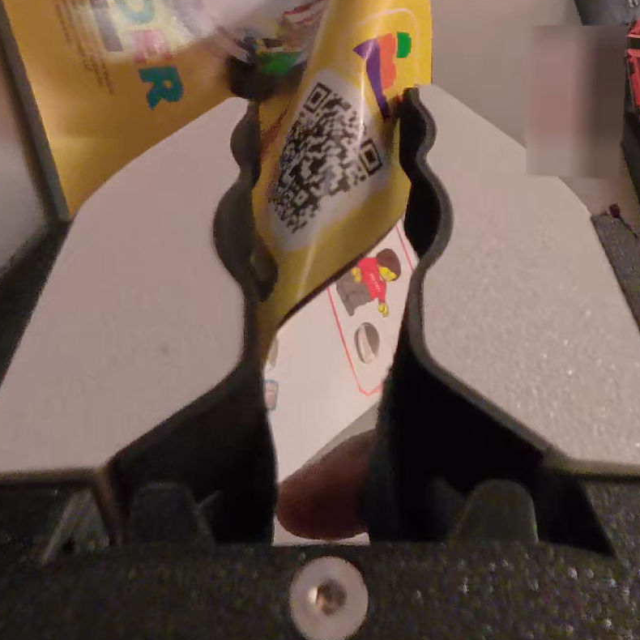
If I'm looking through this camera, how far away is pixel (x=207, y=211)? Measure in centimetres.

9.4 centimetres

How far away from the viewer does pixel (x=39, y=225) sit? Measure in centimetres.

15.1 centimetres

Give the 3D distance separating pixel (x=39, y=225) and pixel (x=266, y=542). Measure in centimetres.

9.6 centimetres

